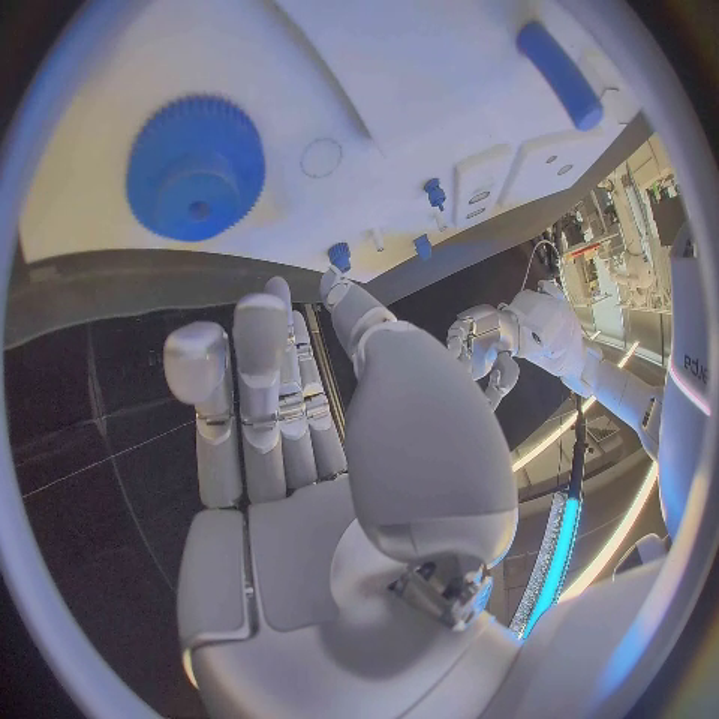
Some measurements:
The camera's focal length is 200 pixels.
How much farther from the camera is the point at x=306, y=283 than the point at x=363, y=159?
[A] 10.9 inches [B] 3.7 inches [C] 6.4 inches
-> C
